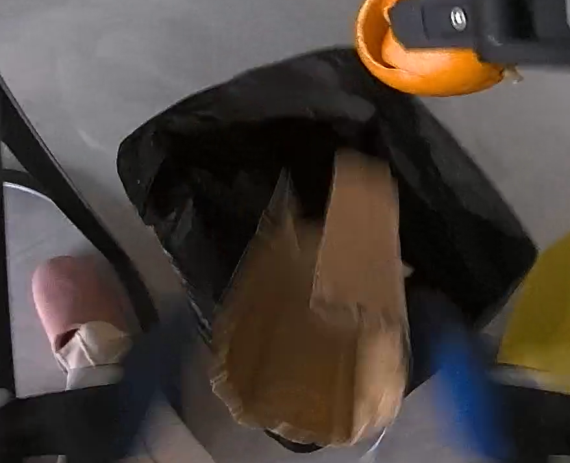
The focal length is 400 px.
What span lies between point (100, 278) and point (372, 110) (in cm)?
43.1

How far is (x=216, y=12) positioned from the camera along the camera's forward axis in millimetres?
800

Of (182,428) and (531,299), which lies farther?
(531,299)

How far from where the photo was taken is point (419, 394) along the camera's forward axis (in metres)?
0.524

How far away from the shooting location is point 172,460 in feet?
0.772

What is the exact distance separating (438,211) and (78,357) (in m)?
0.449

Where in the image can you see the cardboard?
[326,313]

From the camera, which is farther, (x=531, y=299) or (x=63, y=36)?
(x=63, y=36)

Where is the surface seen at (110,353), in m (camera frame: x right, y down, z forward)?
(-0.185, 0.130, 0.382)

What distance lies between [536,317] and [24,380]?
28.56 inches

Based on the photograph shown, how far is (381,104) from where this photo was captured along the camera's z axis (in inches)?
17.83

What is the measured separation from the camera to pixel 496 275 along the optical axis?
0.411m

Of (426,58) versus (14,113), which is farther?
(14,113)

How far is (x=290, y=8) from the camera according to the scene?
0.821 meters

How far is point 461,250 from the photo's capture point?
0.447m

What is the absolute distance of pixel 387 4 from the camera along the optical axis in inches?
5.13

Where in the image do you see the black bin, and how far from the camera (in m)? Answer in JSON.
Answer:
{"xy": [462, 209], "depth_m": 0.429}

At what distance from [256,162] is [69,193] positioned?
0.217 meters

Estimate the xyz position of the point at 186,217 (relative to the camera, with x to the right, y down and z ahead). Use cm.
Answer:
(-9.8, -1.3, 39.2)
